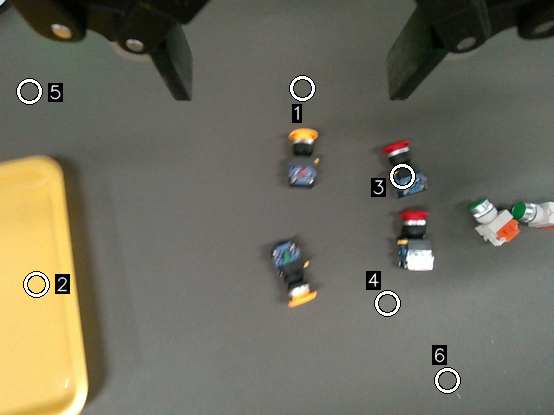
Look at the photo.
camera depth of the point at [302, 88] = 507 mm
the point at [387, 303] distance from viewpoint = 452 mm
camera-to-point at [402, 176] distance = 457 mm
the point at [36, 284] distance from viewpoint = 433 mm
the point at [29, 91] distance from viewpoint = 488 mm
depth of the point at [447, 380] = 436 mm
